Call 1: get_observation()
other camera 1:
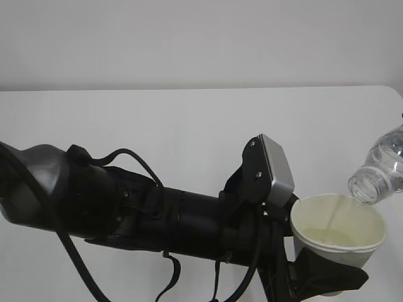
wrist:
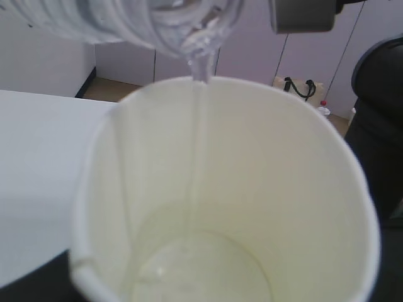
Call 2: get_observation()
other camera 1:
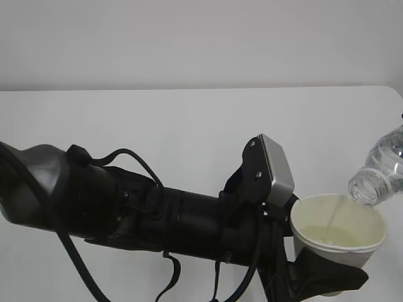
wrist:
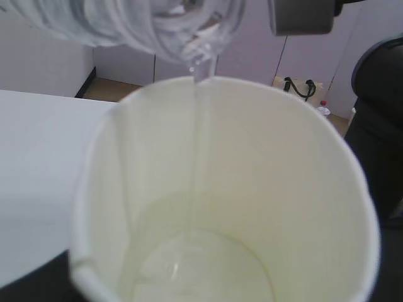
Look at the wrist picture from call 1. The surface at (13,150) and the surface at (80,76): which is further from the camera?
The surface at (80,76) is farther.
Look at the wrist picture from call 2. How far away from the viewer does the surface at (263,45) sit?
Close to 1.99 metres.
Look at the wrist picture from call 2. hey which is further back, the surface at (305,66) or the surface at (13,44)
That's the surface at (305,66).
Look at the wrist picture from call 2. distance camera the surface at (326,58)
It's 2.05 metres away.
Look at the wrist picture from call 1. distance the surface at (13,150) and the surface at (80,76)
Straight line: 1.52 metres.
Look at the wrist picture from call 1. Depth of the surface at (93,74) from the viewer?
Close to 2.02 metres.
